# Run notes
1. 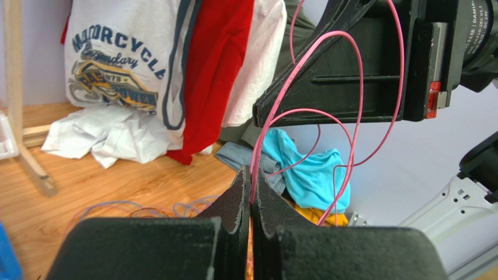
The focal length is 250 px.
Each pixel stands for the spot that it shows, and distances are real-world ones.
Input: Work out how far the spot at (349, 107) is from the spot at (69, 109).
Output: Roughly 27.6 inches
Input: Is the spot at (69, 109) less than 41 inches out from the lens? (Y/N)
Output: Y
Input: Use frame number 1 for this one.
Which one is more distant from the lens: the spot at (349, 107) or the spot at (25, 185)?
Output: The spot at (25, 185)
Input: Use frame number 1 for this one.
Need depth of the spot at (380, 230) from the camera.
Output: Roughly 1.3 inches
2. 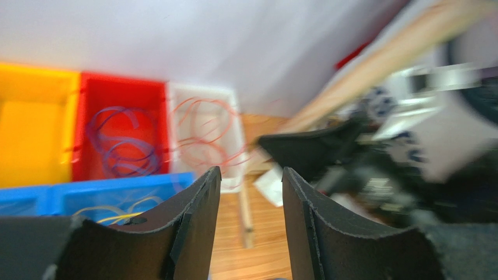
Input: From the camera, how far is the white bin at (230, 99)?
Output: Roughly 18.1 inches
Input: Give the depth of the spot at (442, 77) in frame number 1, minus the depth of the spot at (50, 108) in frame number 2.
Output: -10.2 inches
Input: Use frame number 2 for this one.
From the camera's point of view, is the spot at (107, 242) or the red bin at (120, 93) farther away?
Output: The red bin at (120, 93)
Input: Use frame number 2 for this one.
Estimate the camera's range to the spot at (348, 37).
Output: Roughly 15.9 inches
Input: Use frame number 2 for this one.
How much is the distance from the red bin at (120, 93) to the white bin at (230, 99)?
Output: Roughly 7.2 inches
